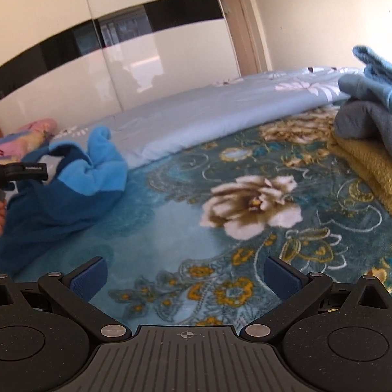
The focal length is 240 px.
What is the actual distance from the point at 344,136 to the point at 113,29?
1887 mm

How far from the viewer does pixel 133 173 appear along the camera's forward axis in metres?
0.586

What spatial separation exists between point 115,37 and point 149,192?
66.89 inches

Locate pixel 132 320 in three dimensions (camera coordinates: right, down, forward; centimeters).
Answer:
(-6.6, 13.0, 22.6)

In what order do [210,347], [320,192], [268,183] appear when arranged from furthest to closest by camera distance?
[268,183] → [320,192] → [210,347]

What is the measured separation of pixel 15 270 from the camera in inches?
13.38

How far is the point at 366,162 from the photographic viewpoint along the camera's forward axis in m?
0.266

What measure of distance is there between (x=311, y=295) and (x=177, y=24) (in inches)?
81.74

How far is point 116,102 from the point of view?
5.753 feet

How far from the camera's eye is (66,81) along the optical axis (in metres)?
1.563

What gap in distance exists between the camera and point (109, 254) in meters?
0.336

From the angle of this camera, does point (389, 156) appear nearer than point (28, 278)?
Yes

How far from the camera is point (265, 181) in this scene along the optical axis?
0.391 metres

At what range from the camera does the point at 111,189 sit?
17.45 inches

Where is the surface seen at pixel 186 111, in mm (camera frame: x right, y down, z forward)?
(-32, -287, 798)

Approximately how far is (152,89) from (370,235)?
1.879 metres

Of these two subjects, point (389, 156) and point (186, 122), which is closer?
point (389, 156)

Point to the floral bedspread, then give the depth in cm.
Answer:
(222,241), 29.8 cm
